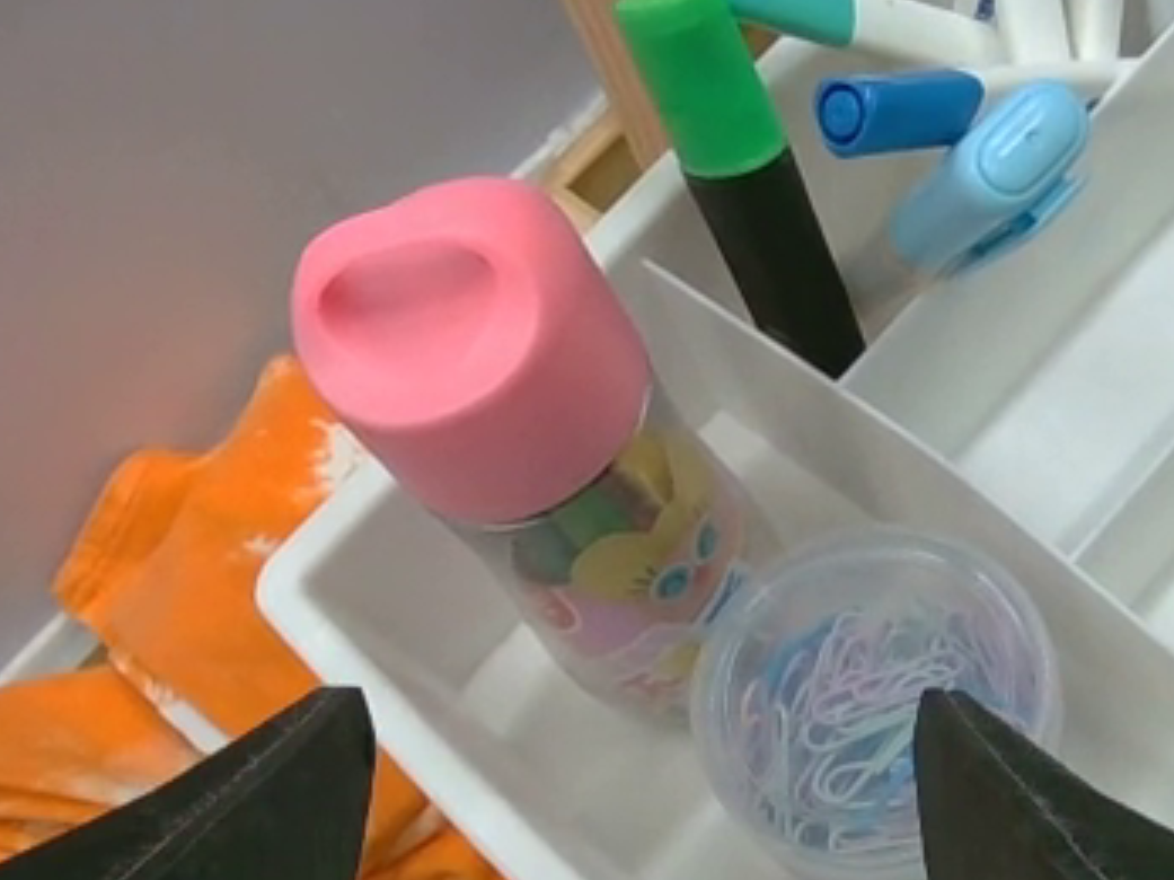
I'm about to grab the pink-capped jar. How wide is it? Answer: About 3.8 centimetres.
